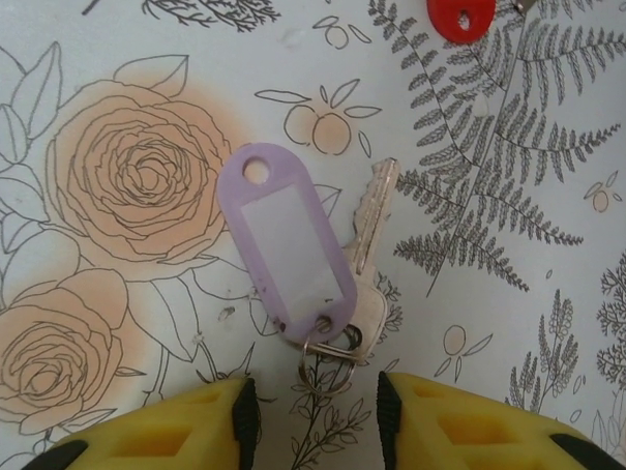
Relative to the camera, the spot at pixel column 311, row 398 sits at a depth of 4 inches.
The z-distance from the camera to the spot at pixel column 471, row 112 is 5 inches.
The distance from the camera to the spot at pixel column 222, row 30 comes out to 4 inches.
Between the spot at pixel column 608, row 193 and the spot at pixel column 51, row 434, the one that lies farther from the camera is the spot at pixel column 608, row 193.
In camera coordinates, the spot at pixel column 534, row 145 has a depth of 5 inches.
